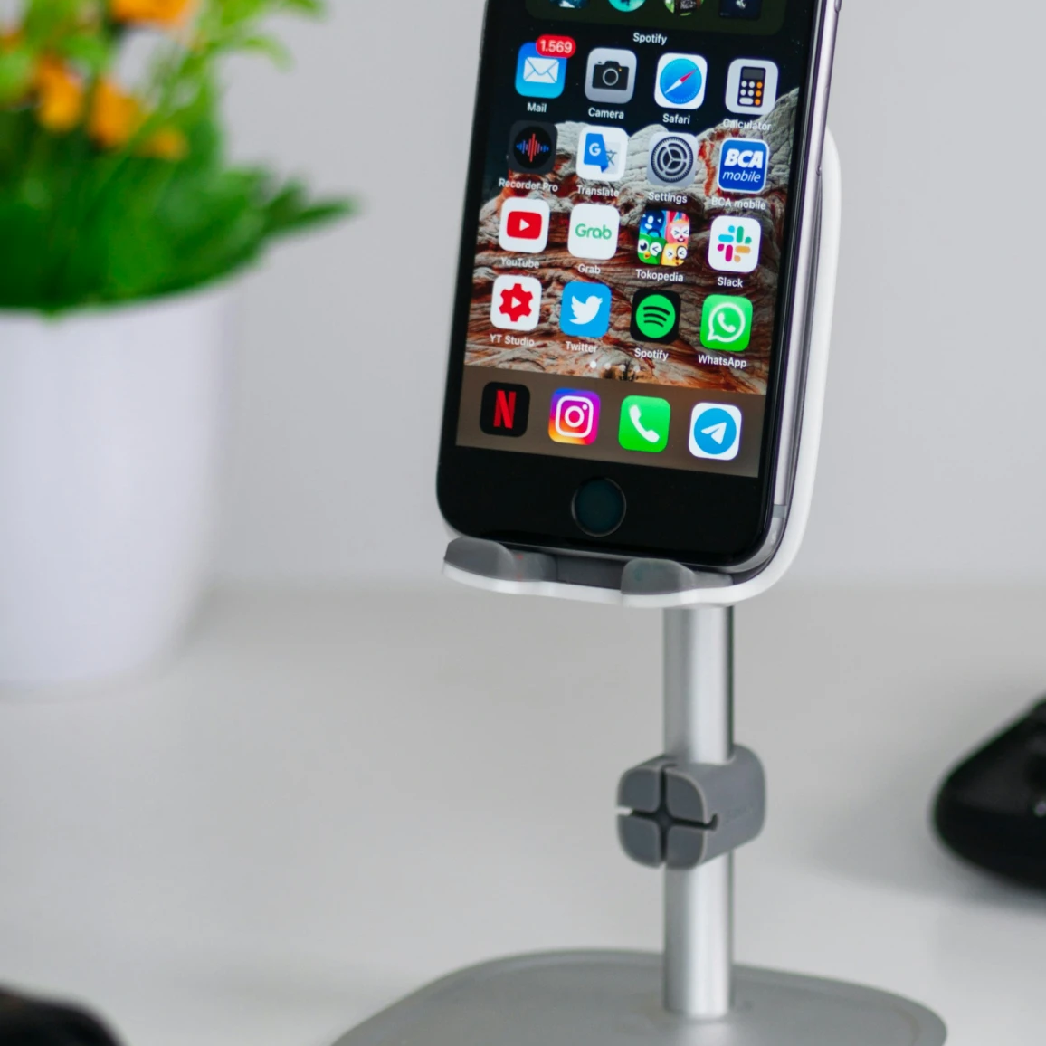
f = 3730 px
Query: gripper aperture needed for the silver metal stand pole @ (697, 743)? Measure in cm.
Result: 1.1 centimetres
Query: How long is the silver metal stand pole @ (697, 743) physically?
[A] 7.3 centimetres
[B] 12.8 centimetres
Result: A
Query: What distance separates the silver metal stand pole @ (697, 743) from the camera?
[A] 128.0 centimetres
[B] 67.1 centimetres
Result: B
